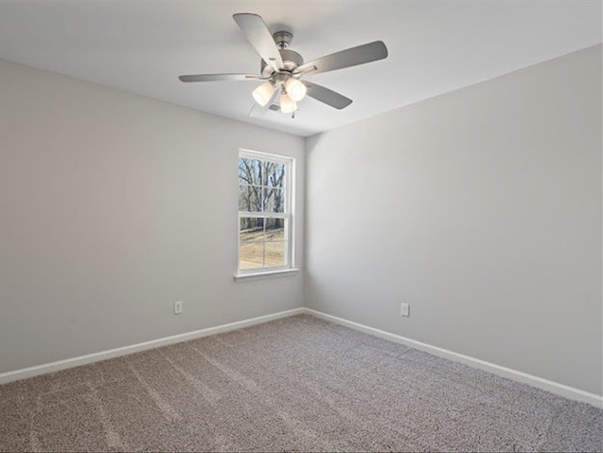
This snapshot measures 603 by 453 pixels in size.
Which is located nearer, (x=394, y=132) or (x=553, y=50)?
(x=553, y=50)

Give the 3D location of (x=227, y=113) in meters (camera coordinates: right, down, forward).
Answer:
(-0.76, -1.17, 3.42)

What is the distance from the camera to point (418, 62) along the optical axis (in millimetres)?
2368

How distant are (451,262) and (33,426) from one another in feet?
10.2

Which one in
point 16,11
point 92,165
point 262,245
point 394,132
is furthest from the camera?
point 262,245

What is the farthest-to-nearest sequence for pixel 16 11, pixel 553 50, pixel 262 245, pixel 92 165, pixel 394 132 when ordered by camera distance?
pixel 262 245
pixel 394 132
pixel 92 165
pixel 553 50
pixel 16 11

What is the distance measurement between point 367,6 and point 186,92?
176 cm

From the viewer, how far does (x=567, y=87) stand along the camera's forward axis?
2.24m

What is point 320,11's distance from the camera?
1834 millimetres

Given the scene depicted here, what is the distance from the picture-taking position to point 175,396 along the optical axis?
2.24m

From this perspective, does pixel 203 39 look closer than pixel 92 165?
Yes

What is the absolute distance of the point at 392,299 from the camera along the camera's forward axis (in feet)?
11.0

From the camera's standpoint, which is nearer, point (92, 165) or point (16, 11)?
point (16, 11)

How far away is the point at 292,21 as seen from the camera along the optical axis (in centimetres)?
191

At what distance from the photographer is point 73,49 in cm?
223

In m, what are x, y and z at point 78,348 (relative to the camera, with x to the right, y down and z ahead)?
(-1.82, 0.99, 2.69)

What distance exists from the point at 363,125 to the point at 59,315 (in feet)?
10.8

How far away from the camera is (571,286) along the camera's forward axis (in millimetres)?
2253

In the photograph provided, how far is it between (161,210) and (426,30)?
2.58m

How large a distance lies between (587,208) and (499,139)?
2.49 feet

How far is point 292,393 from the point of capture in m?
2.30

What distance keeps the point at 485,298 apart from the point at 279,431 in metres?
1.88

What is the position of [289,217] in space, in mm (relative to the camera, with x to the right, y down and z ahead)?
(-159, -116, 4261)
